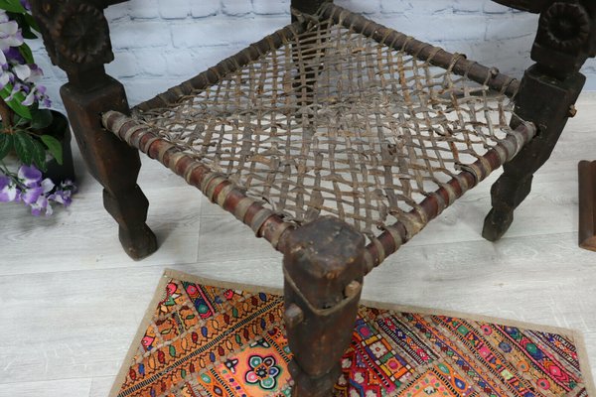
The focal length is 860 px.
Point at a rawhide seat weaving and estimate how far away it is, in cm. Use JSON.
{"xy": [336, 125], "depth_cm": 115.4}
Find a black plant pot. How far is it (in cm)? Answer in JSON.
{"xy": [65, 141], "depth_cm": 139.4}
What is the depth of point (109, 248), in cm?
135.1
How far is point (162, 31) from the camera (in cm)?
151.7
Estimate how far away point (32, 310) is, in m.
1.26
